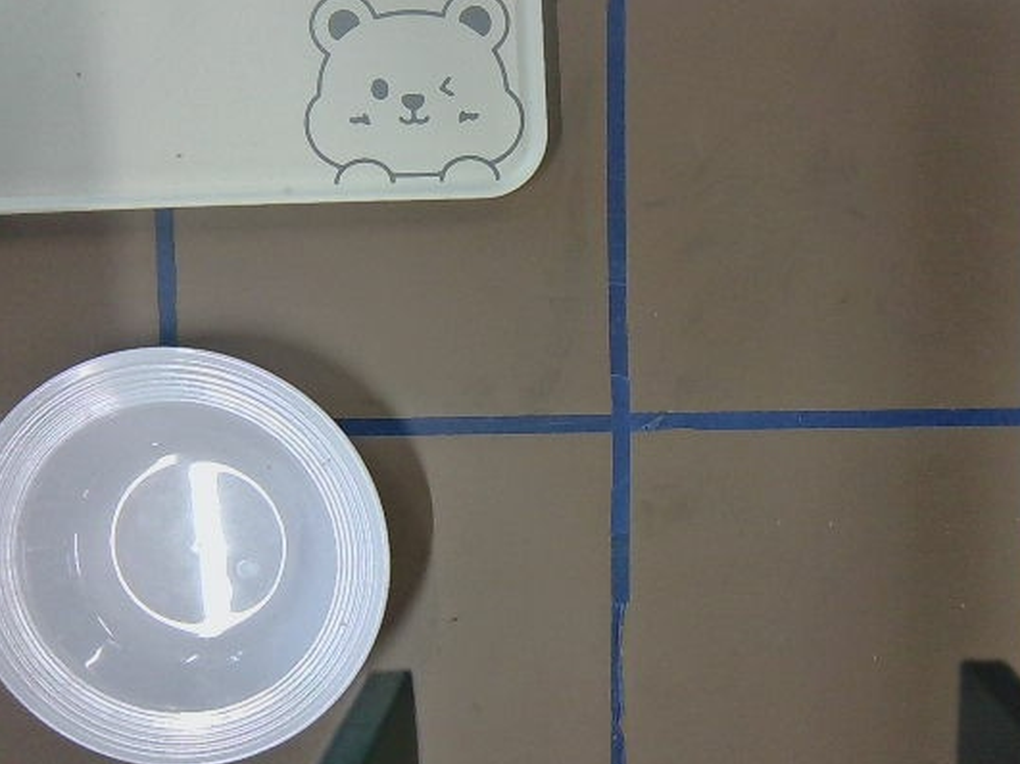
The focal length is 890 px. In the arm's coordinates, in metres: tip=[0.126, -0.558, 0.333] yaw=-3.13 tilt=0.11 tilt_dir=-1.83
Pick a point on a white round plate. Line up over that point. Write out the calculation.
White round plate: at (194, 546)
Going straight down, the gripper lands at: (622, 463)
Error right in the image ≈ -0.234 m
Error up in the image ≈ -0.039 m
Image right, in the arm's axes = (cos(yaw), sin(yaw)) = (cos(-3.13), sin(-3.13)) = (-1.000, -0.012)
Image up, in the arm's axes = (-sin(yaw), cos(yaw)) = (0.012, -1.000)
Move = error right × image right + error up × image up = -0.234 × (-1.000, -0.012) + (-0.039) × (0.012, -1.000) = (0.234, 0.042) m
Target = tip + move = (0.126, -0.558) + (0.234, 0.042) = (0.360, -0.516) m
Length of the move = √(0.234² + 0.042²) = 0.238 m
Already lined up (within 0.02 m)? 0.238 ≥ 0.02, so no
